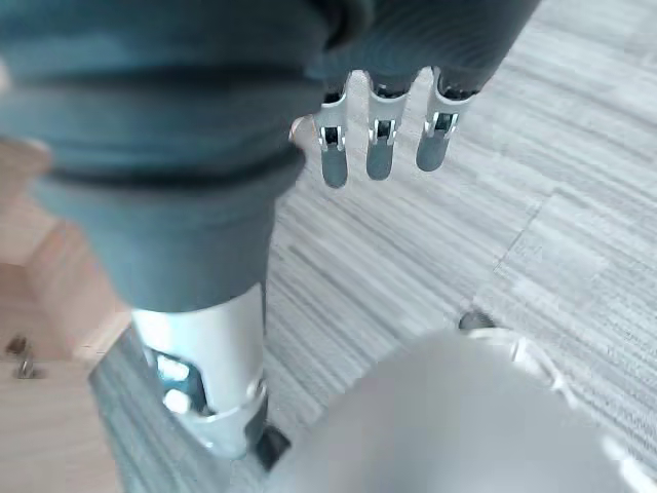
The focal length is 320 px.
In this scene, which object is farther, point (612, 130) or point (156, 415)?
point (156, 415)

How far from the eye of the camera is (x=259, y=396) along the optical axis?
0.09 meters

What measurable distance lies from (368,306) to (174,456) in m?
0.53

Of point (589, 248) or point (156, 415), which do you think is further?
point (156, 415)

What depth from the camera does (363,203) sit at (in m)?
0.65

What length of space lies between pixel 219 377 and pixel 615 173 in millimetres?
707

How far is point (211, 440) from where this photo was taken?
0.276ft

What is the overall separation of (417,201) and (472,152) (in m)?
0.13

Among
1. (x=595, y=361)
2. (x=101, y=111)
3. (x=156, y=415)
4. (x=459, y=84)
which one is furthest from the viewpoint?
(x=156, y=415)

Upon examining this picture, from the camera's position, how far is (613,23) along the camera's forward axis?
57.3 centimetres

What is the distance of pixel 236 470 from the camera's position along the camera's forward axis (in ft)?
2.23

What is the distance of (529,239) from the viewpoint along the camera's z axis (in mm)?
546

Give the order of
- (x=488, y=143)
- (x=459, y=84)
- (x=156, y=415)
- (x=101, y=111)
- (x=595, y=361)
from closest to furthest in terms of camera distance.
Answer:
(x=101, y=111) → (x=459, y=84) → (x=595, y=361) → (x=488, y=143) → (x=156, y=415)

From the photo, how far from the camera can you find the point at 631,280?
491 mm

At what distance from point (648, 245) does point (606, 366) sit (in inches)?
7.75

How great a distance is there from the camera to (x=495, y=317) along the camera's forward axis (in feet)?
1.76

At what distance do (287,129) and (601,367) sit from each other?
62.9 cm

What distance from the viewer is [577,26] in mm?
594

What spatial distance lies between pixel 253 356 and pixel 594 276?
0.63 meters

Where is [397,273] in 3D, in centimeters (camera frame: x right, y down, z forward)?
(15.7, 2.1, 59.9)

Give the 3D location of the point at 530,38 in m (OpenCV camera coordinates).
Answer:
(0.416, -0.428, 0.618)

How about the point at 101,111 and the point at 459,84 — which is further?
the point at 459,84

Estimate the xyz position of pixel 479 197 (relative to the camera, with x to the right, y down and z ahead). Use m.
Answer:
(0.301, -0.116, 0.586)
